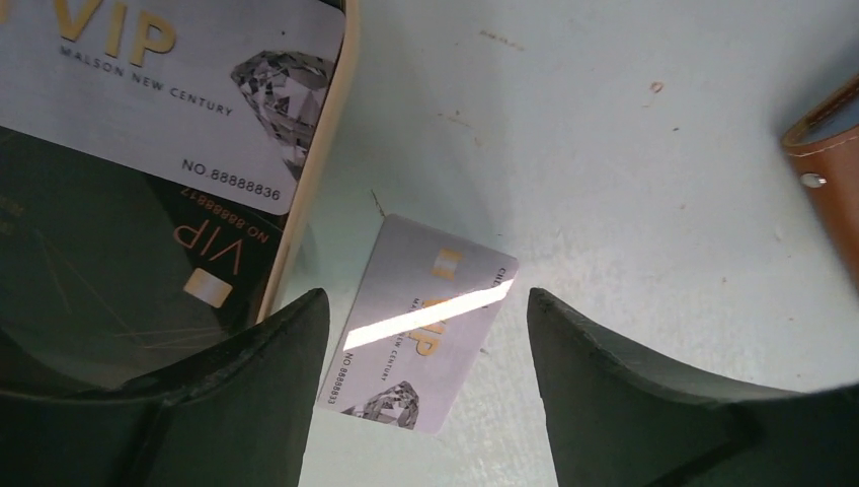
Question: Check whether the width of the loose silver card is under 11 centimeters. (yes/no)
Answer: Yes.

Question: Is it the loose silver card or the tray that's closer to the camera?
Answer: The tray is closer.

Question: what is distance between the tray at (313,159) and the loose silver card at (418,323)
Answer: The distance is about 8.2 centimeters.

